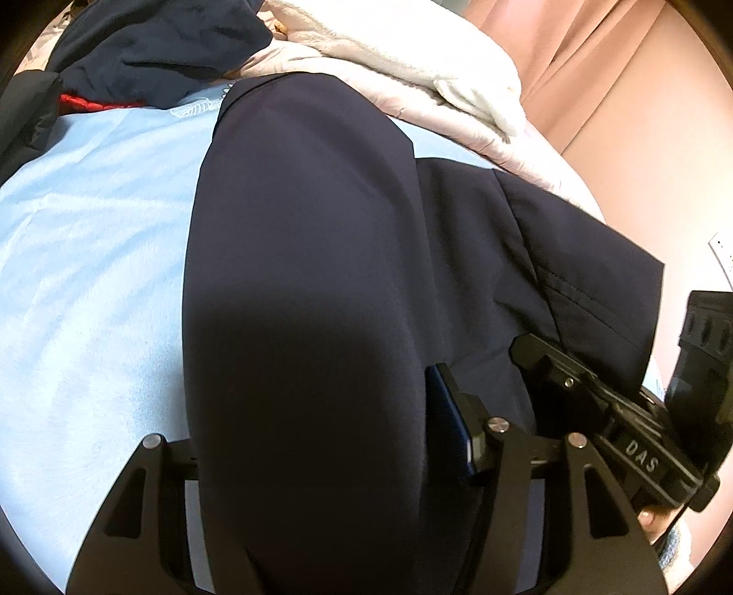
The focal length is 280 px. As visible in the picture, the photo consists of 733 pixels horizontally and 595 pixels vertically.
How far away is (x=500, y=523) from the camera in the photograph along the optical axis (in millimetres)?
41

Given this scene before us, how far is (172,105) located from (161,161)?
0.449 ft

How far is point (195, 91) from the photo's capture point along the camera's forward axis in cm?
23.9

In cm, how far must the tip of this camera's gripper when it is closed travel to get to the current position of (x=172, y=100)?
37.4

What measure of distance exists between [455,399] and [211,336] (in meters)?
0.08

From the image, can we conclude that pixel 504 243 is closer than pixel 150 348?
No

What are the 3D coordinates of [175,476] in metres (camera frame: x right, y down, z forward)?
(-0.060, 0.054, 0.059)

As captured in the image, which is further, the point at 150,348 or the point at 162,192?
the point at 162,192

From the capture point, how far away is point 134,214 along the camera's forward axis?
0.468ft

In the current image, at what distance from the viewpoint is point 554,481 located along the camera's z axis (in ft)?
0.19

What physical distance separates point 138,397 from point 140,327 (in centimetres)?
3.8

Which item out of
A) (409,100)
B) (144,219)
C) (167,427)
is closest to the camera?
(167,427)

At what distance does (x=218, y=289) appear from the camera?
0.07m

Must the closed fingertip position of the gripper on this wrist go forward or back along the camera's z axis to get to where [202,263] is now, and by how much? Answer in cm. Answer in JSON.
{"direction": "back", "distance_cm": 5.3}

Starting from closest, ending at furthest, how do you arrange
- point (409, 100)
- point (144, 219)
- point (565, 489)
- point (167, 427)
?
point (565, 489)
point (167, 427)
point (144, 219)
point (409, 100)

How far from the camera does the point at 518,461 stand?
6.1cm

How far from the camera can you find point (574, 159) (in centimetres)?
83.0

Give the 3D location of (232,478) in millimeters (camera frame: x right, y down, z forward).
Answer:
(-35, 45, 56)

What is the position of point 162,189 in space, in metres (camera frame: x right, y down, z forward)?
(-0.158, -0.089, 0.163)

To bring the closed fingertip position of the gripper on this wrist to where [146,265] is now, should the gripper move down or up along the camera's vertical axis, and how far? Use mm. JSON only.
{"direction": "up", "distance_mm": 58}

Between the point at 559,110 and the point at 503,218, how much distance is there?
4.535 ft

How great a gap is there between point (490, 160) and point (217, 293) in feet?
1.78

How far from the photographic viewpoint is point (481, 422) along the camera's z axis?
7.9 centimetres

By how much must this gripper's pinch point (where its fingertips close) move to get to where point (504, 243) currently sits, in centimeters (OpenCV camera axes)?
(9.5, -7.6, 4.0)

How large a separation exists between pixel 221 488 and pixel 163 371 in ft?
0.28

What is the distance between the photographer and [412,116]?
37.4cm

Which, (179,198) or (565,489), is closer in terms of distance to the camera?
(565,489)
